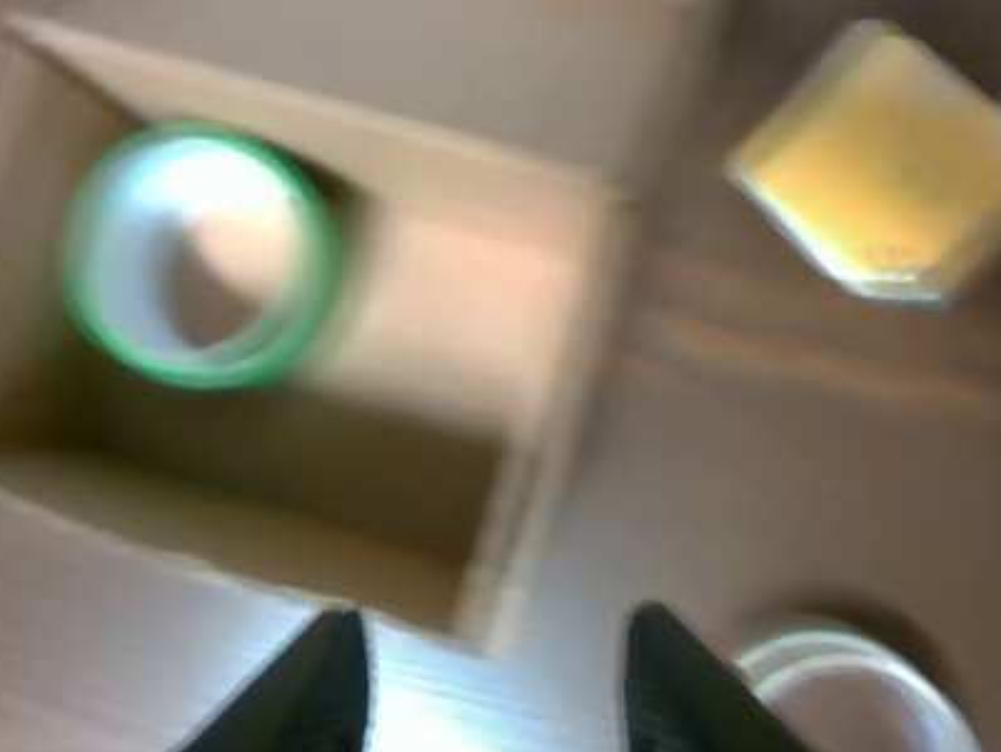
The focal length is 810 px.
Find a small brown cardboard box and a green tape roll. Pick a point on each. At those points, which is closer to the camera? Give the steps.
Small brown cardboard box: pixel (465, 73), depth ≈ 25.4 cm
Green tape roll: pixel (183, 171), depth ≈ 28.8 cm
Compare the depths: 25.4 < 28.8
Closer to the camera: small brown cardboard box
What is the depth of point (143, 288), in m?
0.313
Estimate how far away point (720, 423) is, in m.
0.316
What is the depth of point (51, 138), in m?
0.256
